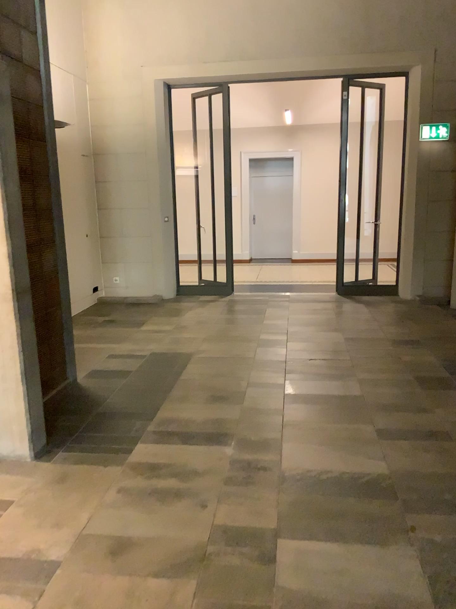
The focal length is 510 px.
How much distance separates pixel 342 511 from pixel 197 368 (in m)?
2.27

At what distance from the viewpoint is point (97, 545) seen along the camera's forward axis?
2262 millimetres

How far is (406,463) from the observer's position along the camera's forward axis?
112 inches

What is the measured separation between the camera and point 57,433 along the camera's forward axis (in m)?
3.34

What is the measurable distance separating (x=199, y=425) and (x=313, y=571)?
4.79 ft

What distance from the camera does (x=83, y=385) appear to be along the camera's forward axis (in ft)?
13.7

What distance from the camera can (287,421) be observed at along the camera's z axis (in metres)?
3.43

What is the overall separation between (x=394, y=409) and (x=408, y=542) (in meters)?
1.44

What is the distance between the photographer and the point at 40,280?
3.85 m

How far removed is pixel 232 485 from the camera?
2689 mm

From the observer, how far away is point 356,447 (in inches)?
120

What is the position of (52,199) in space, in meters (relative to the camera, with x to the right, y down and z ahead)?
(-1.34, -0.75, 3.89)

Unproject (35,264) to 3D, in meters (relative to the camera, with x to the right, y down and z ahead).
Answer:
(-1.44, -0.25, 3.81)

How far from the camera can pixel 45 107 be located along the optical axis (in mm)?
3793

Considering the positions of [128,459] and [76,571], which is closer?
[76,571]

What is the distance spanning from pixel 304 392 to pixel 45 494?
2018 mm

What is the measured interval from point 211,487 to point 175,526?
35cm

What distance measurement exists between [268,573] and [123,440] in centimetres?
145

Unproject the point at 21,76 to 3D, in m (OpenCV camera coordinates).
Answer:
(-1.45, -1.56, 3.57)
